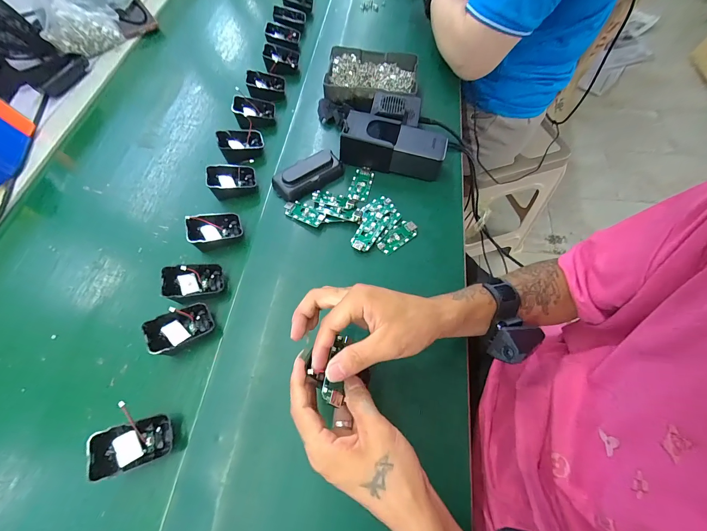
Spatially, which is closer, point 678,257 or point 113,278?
point 678,257

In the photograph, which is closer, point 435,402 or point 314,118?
point 435,402

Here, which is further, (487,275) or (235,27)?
(235,27)

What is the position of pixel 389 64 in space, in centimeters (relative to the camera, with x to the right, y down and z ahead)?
(6.7, -37.5, 56.3)

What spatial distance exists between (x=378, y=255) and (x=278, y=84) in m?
0.39

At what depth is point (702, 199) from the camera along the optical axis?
0.24m

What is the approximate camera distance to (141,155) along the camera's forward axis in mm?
523

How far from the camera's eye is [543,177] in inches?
33.73

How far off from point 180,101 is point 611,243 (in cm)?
72.1

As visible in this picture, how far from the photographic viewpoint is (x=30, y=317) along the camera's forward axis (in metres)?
0.40

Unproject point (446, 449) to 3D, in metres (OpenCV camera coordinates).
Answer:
(0.097, 0.190, 0.313)

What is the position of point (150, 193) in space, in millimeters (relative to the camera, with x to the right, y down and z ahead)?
(-322, -114, 479)

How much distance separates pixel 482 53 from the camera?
0.52m

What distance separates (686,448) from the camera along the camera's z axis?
0.664 feet

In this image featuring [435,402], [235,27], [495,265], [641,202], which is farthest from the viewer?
[641,202]

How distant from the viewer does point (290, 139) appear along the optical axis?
1.653 feet

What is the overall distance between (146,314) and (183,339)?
0.247ft

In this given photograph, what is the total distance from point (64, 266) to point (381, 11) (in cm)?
80.4

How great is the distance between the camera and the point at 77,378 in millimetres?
361

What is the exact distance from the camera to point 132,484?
317 millimetres

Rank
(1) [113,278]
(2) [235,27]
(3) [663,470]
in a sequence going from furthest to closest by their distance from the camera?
(2) [235,27], (1) [113,278], (3) [663,470]

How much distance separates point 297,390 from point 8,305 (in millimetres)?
446

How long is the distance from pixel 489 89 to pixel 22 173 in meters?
0.86
